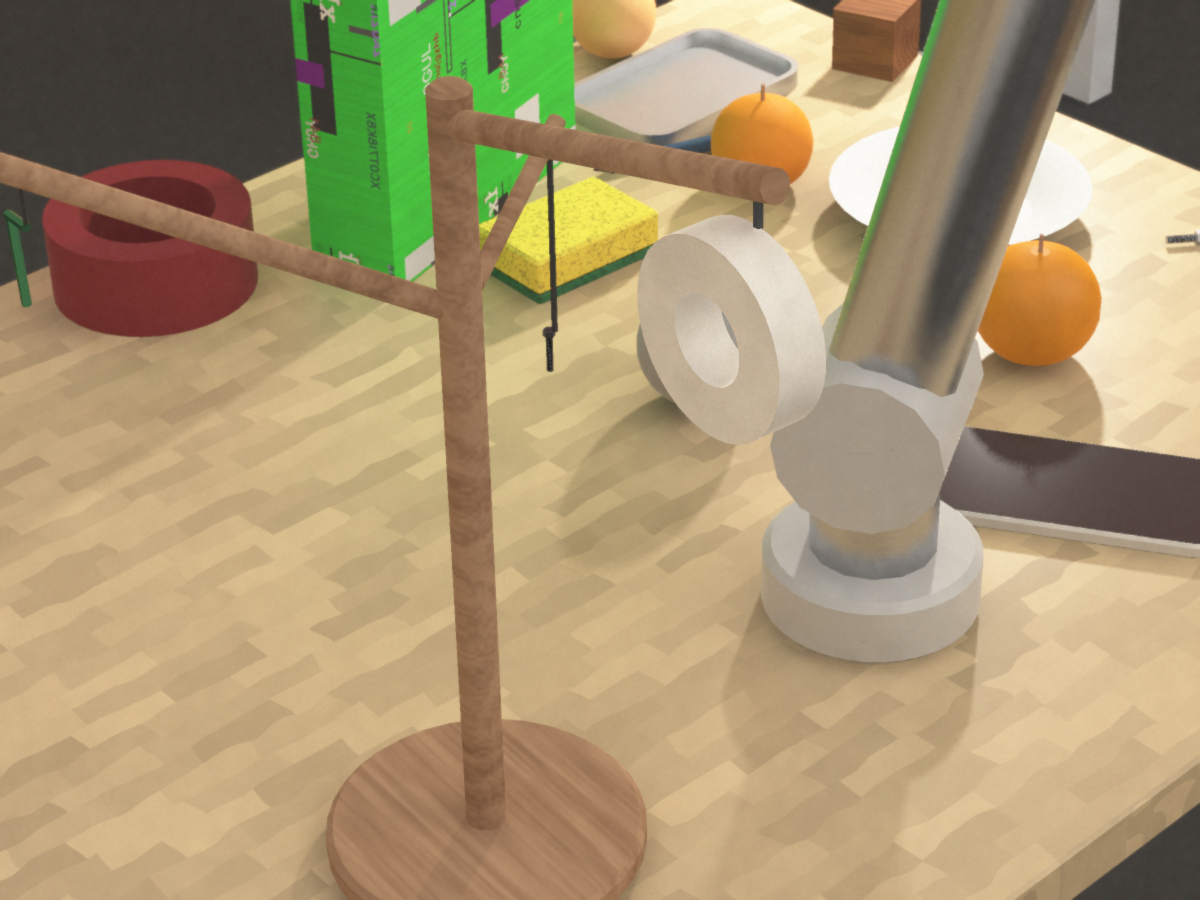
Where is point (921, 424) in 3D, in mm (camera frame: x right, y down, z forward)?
(139, -11, 1232)

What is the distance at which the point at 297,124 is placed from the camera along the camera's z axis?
147.00 inches

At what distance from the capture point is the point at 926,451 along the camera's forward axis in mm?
1239

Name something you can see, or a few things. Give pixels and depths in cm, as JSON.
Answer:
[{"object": "cube", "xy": [875, 37], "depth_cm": 178.5}, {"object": "hex key", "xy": [17, 254], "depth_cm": 103.8}]

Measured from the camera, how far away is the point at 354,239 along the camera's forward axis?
1583 mm

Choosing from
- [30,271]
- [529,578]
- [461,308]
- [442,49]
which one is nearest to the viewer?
[461,308]

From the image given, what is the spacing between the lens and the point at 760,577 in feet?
4.475

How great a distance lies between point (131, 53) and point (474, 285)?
9.743 feet

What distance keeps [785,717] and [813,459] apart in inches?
4.64

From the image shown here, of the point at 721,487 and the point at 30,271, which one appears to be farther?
the point at 30,271

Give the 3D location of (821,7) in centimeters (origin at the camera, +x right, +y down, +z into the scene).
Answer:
(31.2, -62.4, 400.3)

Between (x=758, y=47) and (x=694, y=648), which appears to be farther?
(x=758, y=47)

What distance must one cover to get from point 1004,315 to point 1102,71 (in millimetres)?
2329

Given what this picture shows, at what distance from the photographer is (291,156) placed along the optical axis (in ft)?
12.009

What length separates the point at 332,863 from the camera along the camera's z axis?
3.892 feet

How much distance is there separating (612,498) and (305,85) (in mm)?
304

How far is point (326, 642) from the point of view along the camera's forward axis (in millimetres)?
1327

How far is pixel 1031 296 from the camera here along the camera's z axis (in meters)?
1.476
